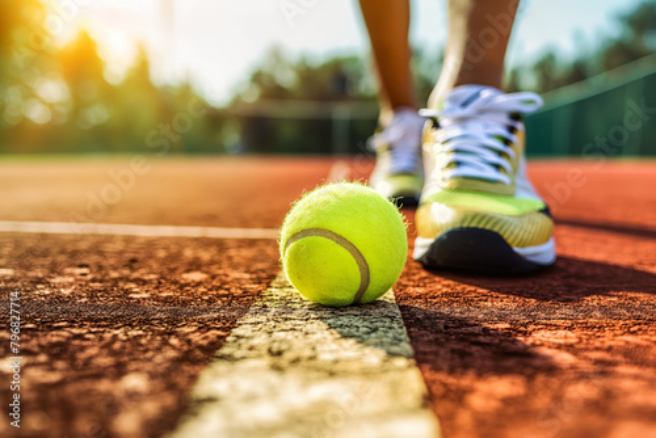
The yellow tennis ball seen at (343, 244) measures 7.2 cm across.
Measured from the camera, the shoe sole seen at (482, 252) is 58.7 cm away.
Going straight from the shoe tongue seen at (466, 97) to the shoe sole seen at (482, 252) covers 13.2 cm.
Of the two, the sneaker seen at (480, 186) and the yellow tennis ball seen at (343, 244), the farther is the sneaker.
